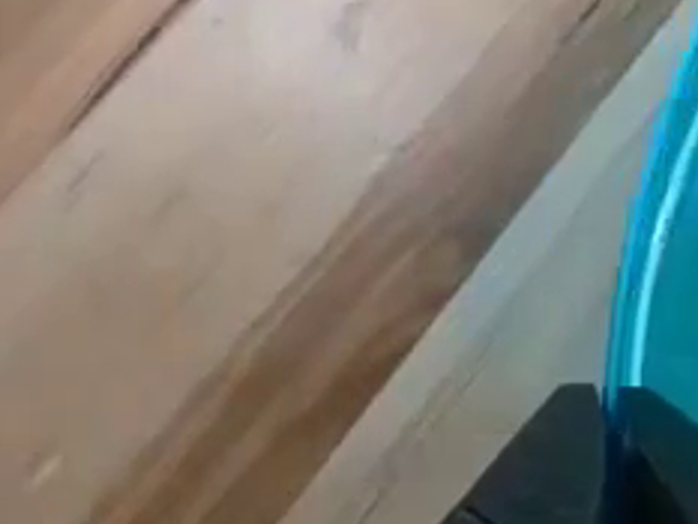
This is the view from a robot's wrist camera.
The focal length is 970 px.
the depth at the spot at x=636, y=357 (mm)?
It's 118 mm away.

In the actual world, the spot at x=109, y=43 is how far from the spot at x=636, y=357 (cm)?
Somewhere around 7.1 cm.

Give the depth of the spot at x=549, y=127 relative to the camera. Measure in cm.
Close to 12.3 cm.

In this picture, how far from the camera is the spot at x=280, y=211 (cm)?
About 11.4 cm.

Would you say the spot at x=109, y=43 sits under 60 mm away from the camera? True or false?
False.

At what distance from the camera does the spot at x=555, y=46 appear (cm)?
Around 12.4 cm.

